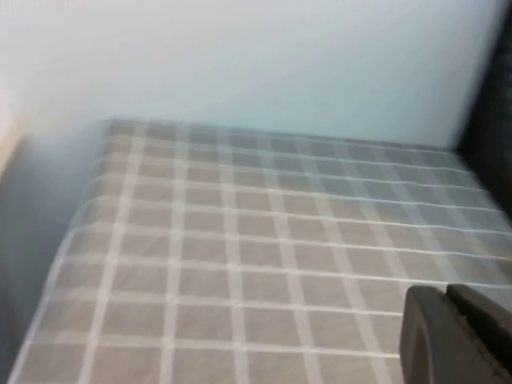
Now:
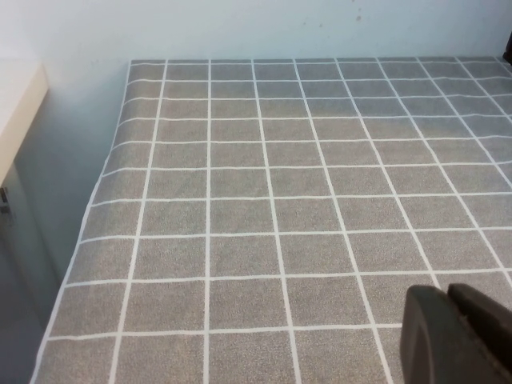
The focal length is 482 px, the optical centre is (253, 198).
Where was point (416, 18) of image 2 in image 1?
[377, 108]
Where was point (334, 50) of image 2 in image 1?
[302, 126]
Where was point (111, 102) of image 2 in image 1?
[89, 149]
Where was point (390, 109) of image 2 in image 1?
[345, 189]
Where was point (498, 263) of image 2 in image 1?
hidden
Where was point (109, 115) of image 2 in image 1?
[85, 161]
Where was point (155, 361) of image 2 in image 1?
out of view
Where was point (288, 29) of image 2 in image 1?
[262, 104]
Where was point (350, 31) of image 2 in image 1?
[318, 112]
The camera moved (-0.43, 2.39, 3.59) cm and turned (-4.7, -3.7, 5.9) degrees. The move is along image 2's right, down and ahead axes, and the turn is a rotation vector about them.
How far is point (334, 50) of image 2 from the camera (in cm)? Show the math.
Same point in image 1: (302, 126)
Lens distortion: small
Without the rotation = (302, 126) rotated by (4.7, 3.7, -5.9) degrees = (325, 78)
Parallax in y = 78 − 50 = 28 px
Pixels from centre = 78 − 198 = -120 px
Depth = (focal length × move down − pixels from centre × move ahead) / parallax = (482 × 2.39 − (-120) × 3.59) / 28 = (1151.98 − (-430.8)) / 28 = 1582.78 / 28 = 56.5 cm
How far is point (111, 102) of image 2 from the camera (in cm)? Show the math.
Same point in image 1: (89, 149)
Lens distortion: small
Without the rotation = (89, 149) rotated by (4.7, 3.7, -5.9) degrees = (115, 126)
Parallax in y = 126 − 102 = 24 px
Pixels from centre = 126 − 198 = -72 px
Depth = (focal length × move down − pixels from centre × move ahead) / parallax = (482 × 2.39 − (-72) × 3.59) / 24 = (1151.98 − (-258.48)) / 24 = 1410.46 / 24 = 58.8 cm
